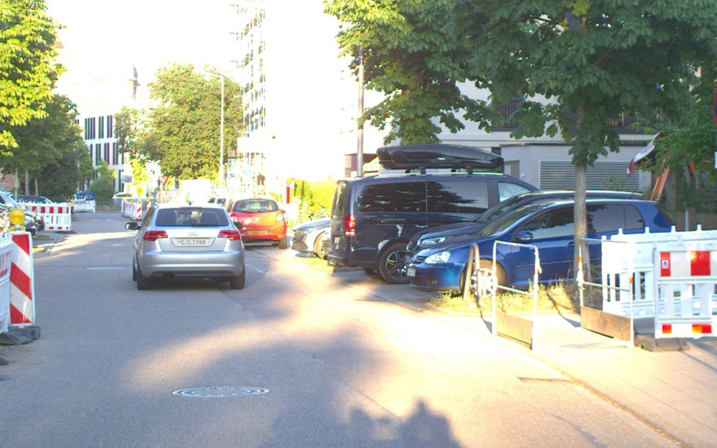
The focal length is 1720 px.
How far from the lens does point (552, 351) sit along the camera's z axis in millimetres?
17809

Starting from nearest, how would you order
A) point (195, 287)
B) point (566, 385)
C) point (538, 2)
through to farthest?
1. point (566, 385)
2. point (538, 2)
3. point (195, 287)

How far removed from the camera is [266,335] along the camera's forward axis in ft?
62.4

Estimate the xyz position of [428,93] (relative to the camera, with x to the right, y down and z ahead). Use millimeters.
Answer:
(1432, -2662, 35324)

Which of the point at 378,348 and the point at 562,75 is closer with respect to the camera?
the point at 378,348

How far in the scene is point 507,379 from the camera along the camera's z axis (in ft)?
50.3

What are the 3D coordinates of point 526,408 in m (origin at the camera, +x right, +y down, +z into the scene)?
(1.28, 1.40, 13.15)

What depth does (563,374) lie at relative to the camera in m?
16.0

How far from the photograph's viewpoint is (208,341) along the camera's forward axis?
725 inches

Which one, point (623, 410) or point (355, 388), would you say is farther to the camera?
point (355, 388)

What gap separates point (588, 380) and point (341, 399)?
3.11m

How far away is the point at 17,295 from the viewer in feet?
59.6

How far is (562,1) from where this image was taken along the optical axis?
22886 mm

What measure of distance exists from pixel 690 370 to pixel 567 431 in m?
4.32

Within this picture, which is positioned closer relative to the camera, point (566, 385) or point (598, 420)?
point (598, 420)

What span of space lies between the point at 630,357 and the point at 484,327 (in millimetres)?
3996

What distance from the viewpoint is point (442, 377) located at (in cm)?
1526

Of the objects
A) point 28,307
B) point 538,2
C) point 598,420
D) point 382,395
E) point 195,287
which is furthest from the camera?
point 195,287

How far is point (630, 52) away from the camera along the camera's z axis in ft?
76.8

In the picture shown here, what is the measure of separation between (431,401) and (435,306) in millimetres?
10978

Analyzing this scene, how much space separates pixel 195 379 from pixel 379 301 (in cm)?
1063

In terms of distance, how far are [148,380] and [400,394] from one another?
2.35 m

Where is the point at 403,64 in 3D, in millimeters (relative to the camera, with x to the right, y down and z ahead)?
(938, -3293, 35839)
